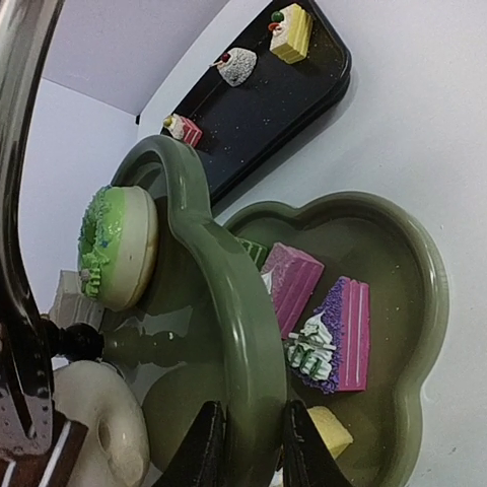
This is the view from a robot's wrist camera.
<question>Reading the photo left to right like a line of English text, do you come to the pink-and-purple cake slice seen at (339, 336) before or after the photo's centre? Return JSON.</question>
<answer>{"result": "after"}</answer>
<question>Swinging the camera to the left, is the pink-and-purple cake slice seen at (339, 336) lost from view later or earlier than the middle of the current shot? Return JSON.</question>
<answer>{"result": "earlier"}</answer>
